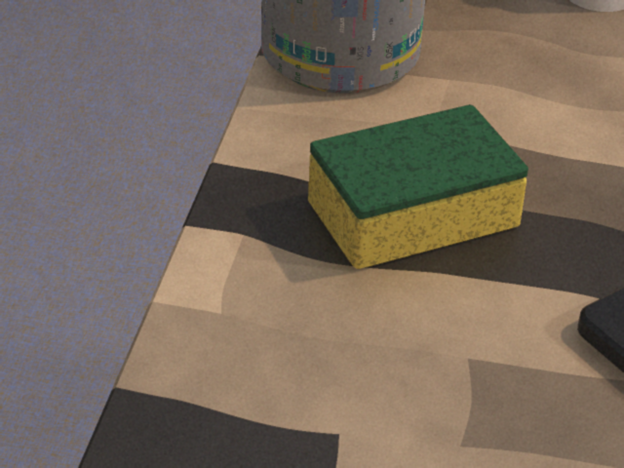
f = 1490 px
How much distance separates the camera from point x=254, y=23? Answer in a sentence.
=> It's roughly 89 inches from the lens.
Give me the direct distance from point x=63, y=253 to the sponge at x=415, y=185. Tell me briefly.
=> Close to 47 inches.
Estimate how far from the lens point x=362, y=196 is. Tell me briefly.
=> Estimated at 27 inches.
